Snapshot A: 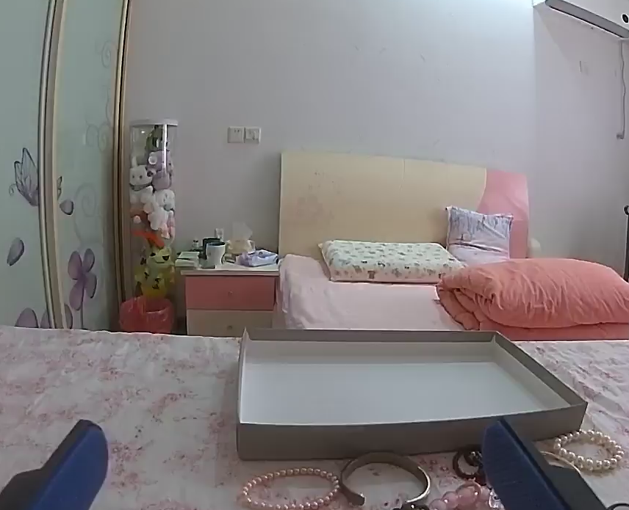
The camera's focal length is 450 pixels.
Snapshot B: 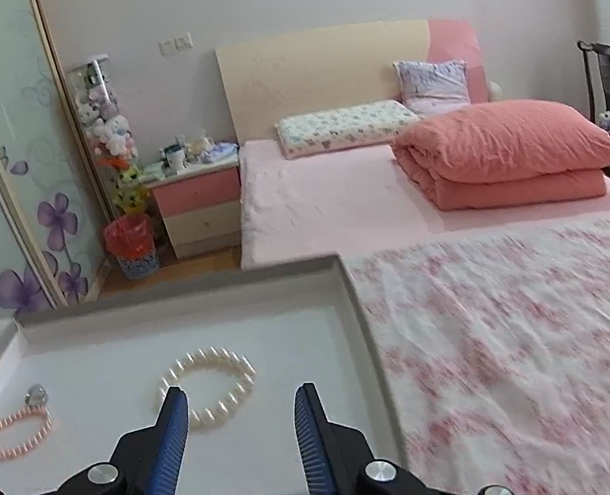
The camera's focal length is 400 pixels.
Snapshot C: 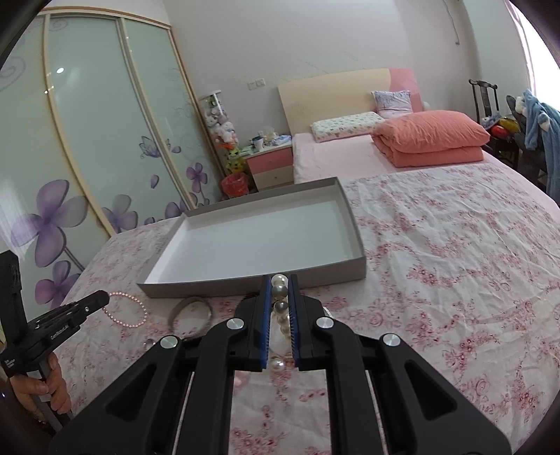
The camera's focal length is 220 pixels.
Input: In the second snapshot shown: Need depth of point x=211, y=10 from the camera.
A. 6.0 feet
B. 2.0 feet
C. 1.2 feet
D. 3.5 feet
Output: A
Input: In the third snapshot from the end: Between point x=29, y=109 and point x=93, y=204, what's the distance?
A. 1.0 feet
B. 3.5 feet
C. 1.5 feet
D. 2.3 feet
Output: D
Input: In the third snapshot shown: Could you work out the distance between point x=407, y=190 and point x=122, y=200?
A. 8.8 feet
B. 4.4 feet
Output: B
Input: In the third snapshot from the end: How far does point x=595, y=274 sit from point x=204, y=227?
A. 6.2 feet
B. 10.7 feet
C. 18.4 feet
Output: A
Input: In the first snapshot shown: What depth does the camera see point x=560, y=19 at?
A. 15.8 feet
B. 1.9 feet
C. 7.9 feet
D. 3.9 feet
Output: C
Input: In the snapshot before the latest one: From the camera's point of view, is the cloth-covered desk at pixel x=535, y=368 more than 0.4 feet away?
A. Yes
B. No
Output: A
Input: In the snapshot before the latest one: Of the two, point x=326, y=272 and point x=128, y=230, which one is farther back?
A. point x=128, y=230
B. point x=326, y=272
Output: A
